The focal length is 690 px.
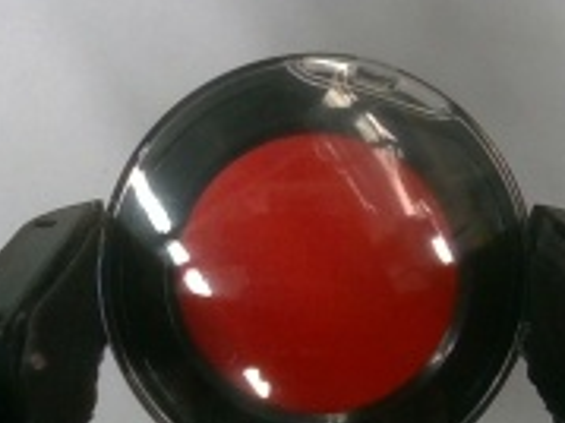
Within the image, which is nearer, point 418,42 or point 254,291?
point 254,291

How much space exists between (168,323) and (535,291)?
0.048 meters

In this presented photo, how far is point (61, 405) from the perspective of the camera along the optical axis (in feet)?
0.248

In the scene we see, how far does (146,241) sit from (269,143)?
2.0cm

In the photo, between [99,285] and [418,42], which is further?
[418,42]

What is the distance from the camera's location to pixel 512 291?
8.6cm

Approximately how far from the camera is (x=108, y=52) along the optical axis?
0.582 ft

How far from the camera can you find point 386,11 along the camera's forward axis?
0.598 feet

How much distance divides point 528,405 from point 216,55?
120mm

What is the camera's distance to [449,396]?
0.085m

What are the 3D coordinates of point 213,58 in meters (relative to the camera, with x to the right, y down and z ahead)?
(-0.018, -0.040, 0.179)

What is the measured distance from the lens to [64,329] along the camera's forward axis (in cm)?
7.6

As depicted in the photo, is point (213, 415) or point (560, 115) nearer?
point (213, 415)

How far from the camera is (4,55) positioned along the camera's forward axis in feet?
0.576

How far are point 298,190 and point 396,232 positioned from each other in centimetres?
1.3

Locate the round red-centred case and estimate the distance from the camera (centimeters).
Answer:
[314,269], 8.4 centimeters

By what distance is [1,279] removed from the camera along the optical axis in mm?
74

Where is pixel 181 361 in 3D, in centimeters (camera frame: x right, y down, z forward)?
(-1.3, 1.9, 8.5)
